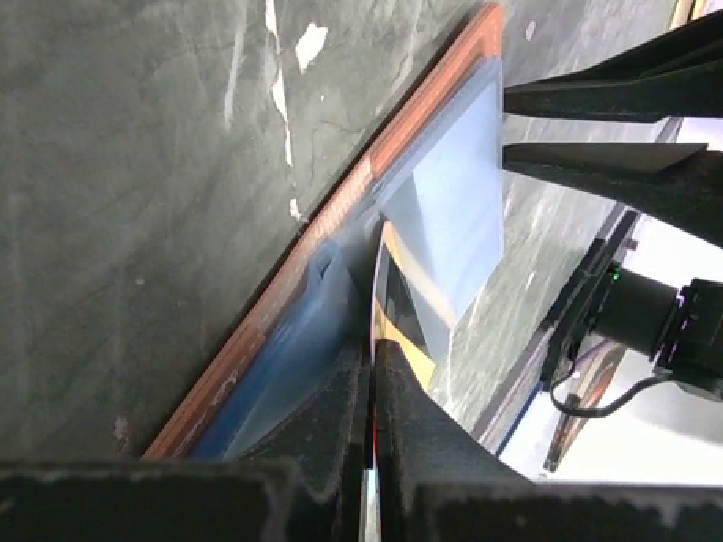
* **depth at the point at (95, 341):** 0.09m
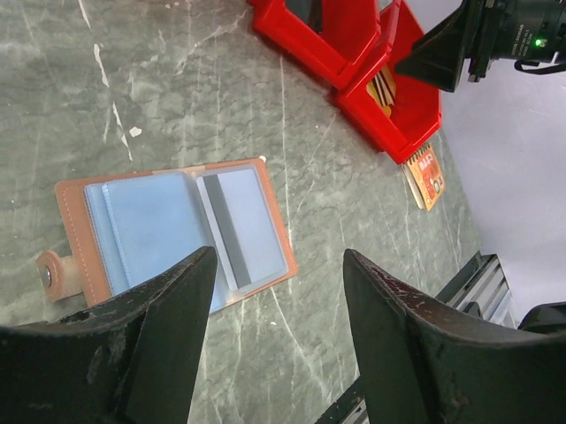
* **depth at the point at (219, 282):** 0.24m
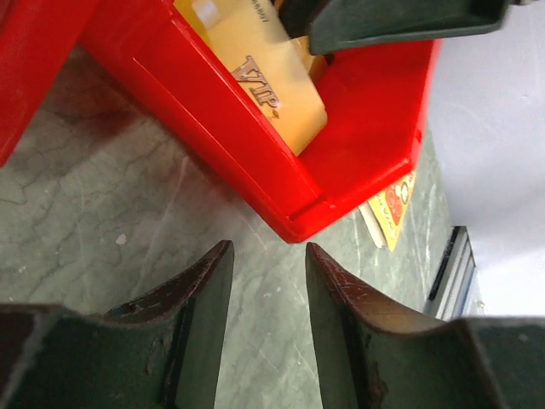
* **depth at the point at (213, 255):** 0.12m
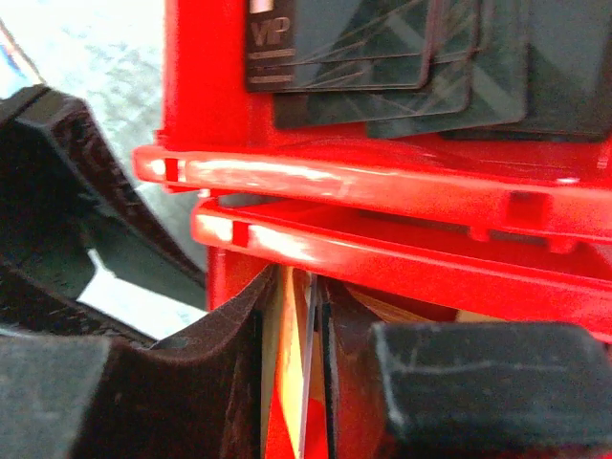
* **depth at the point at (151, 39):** 0.20m
